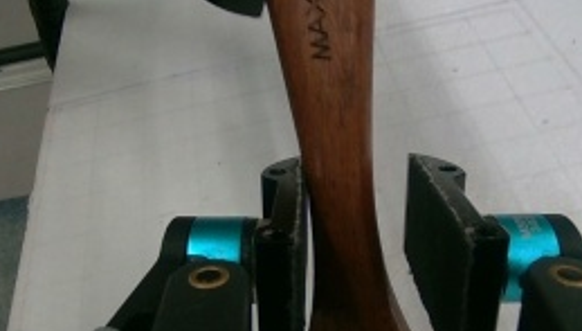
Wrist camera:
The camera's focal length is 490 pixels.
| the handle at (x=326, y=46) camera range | 7.9 cm |
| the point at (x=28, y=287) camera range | 18.9 cm |
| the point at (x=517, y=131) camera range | 20.0 cm |
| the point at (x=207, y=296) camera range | 6.0 cm |
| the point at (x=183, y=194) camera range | 20.5 cm |
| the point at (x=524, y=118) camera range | 20.4 cm |
